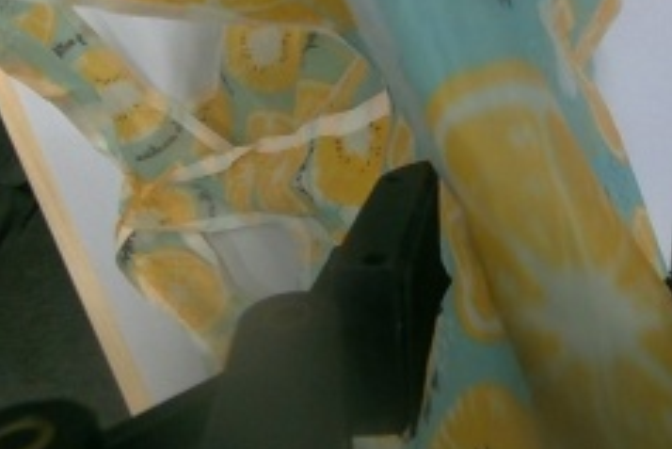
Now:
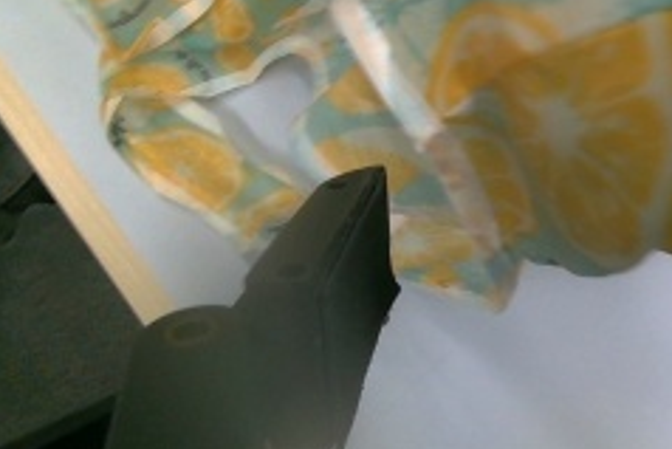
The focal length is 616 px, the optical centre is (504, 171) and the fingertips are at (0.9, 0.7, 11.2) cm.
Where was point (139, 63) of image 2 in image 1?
[158, 194]
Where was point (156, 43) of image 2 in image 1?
[175, 180]
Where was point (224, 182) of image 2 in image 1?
[210, 307]
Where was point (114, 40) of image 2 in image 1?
[137, 172]
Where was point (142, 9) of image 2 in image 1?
[168, 145]
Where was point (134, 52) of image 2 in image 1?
[153, 186]
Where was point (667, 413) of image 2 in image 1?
out of view
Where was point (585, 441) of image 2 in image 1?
out of view
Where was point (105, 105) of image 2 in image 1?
[120, 229]
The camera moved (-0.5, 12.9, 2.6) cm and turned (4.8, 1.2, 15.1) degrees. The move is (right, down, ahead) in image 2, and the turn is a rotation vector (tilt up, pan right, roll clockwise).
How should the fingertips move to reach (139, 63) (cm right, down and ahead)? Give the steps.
In image 1: (158, 194)
Lens distortion: small
Corrected for the turn = (158, 194) rotated by (-4.8, -1.2, -15.1) degrees = (162, 340)
Parallax in y = 340 − 63 = 277 px
Pixels from centre = 340 − 171 = 169 px
Depth = (focal length × move down − pixels from centre × move ahead) ÷ parallax = (616 × 12.9 − 169 × 2.6) ÷ 277 = (7946.4 − 439.4) ÷ 277 = 7507 ÷ 277 = 27.1 cm
Right of the camera ≈ -16.2 cm
Down from the camera ≈ -4.8 cm
From the fingertips = (right, down, depth) − fingertips = (-16.2, -4.8, 27.1) − (0.9, 0.7, 11.2) = (-17.1, -5.5, 15.9) cm
If I closed now, would that point be between the fingertips? no
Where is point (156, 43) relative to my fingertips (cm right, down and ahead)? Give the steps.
In image 1: (175, 180)
Lens distortion: small
Corrected for the turn = (175, 180) rotated by (-4.8, -1.2, -15.1) degrees = (176, 321)
Parallax in y = 321 − 43 = 278 px
Pixels from centre = 321 − 171 = 150 px
Depth = (focal length × move down − pixels from centre × move ahead) ÷ parallax = (616 × 12.9 − 150 × 2.6) ÷ 278 = (7946.4 − 390) ÷ 278 = 7556.4 ÷ 278 = 27.2 cm
Right of the camera = (x − centre x) × depth ÷ focal length = (156 − 504) × 27.2 ÷ 616 = -15.4 cm
Down from the camera = (y − centre y) × depth ÷ focal length = (43 − 171) × 27.2 ÷ 616 = -5.7 cm
From the fingertips = (right, down, depth) − fingertips = (-15.4, -5.7, 27.2) − (0.9, 0.7, 11.2) = (-16.3, -6.4, 16.0) cm
If I closed now, would that point be between the fingertips? no
